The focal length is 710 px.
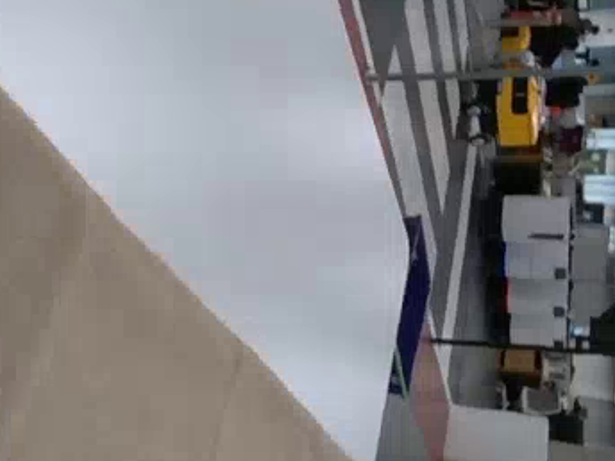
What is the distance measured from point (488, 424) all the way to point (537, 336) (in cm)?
207.0

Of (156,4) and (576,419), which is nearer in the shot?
(156,4)

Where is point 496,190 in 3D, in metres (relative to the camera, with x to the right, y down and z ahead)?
(2.266, -0.499, 8.658)

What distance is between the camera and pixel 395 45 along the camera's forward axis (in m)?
4.492

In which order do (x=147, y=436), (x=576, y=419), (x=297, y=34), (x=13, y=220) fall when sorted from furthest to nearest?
1. (x=576, y=419)
2. (x=297, y=34)
3. (x=147, y=436)
4. (x=13, y=220)

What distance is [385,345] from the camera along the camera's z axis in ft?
3.145

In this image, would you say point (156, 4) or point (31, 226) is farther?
point (156, 4)

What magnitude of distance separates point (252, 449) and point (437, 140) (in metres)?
5.699

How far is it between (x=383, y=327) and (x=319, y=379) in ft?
0.808

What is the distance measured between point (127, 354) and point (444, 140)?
6251mm

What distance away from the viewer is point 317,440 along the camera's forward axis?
0.655 metres

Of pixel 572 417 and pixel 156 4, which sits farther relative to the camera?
pixel 572 417

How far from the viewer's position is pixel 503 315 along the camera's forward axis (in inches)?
341.11

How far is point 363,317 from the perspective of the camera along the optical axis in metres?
0.859

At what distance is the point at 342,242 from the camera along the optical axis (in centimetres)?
76.1

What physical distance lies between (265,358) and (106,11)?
329 millimetres

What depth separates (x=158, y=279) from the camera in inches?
15.16

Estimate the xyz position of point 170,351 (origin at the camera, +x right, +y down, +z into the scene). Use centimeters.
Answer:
(-7.9, 6.9, 40.5)

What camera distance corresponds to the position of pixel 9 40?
29.3cm

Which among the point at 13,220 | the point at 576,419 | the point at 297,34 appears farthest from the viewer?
the point at 576,419

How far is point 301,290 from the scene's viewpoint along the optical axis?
0.652 meters

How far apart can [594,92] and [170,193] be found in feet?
28.625

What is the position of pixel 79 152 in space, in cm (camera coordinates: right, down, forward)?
(-11.4, -3.9, 34.3)
